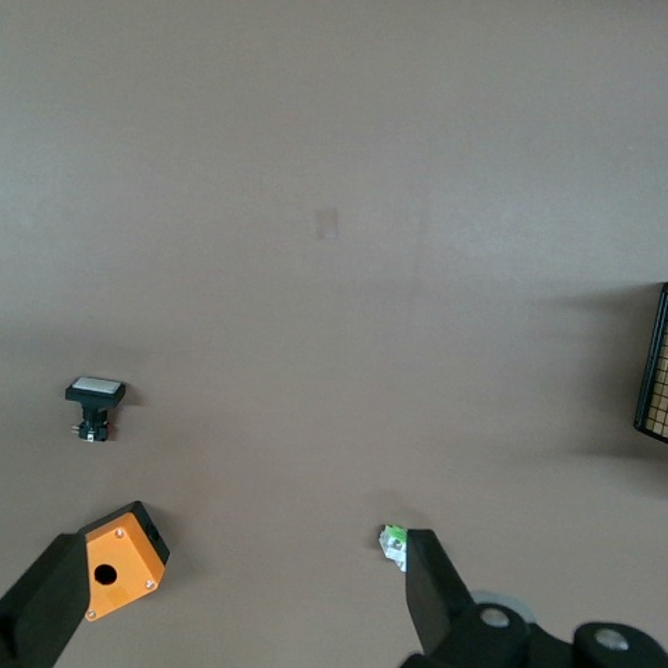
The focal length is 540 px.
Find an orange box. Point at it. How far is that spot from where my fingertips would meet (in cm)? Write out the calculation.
Where the fingertips would meet: at (250, 543), depth: about 16.4 cm
Orange box: at (123, 561), depth: about 50.1 cm
Ahead = object depth - fingertip depth = 50.1 - 16.4 = 33.7 cm
Right of the fingertips: about -14.0 cm
Down from the fingertips: about 14.5 cm
Total distance = sqrt(ahead^2 + right^2 + down^2) = sqrt(33.7^2 + (-14.0)^2 + 14.5^2) = 39.3 cm
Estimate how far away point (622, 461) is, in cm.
56.6
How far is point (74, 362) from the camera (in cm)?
54.5
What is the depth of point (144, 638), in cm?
58.6
